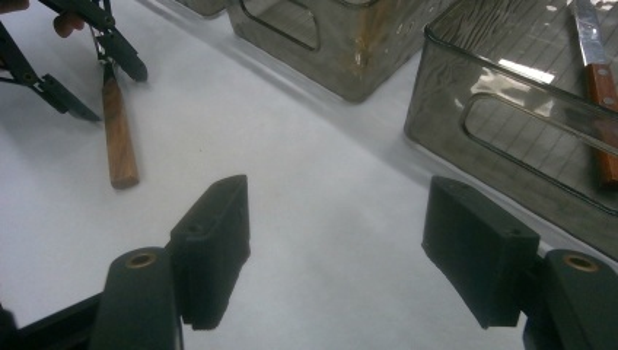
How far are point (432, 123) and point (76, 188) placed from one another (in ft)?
0.78

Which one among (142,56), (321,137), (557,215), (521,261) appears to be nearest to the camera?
(521,261)

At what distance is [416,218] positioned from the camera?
184 mm

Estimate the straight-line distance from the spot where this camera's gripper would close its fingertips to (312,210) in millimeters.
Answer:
82

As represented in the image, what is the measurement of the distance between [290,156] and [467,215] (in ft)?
0.49

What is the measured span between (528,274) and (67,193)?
25.9cm

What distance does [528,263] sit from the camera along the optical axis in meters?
0.07

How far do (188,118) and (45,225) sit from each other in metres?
0.12

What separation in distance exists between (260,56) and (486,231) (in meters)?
0.25

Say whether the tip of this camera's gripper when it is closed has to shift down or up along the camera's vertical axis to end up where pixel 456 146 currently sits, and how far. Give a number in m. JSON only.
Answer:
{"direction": "up", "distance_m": 0.023}

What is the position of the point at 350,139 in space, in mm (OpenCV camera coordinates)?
(29, -24, 218)

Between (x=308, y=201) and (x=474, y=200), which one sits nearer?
(x=474, y=200)

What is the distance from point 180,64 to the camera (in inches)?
10.93

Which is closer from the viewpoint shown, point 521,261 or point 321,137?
point 521,261

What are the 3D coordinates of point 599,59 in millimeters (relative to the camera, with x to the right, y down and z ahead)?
(202, -80, 219)

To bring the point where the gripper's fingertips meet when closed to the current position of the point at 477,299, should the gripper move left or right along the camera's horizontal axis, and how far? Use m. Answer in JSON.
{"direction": "right", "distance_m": 0.031}

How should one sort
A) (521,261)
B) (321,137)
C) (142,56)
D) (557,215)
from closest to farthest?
(521,261)
(557,215)
(321,137)
(142,56)

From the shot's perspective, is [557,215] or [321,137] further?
[321,137]

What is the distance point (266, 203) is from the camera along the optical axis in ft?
0.65

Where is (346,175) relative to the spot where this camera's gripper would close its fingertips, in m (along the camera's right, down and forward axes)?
(0.015, -0.006, 0.091)

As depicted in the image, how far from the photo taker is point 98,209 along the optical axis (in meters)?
0.21

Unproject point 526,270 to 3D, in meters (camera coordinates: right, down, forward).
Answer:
(0.047, 0.021, 0.068)

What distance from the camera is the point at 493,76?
138mm

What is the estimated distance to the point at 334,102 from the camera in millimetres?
237

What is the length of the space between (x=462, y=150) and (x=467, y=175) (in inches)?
0.82

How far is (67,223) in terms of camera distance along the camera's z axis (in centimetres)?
20.3

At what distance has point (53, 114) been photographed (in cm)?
25.8
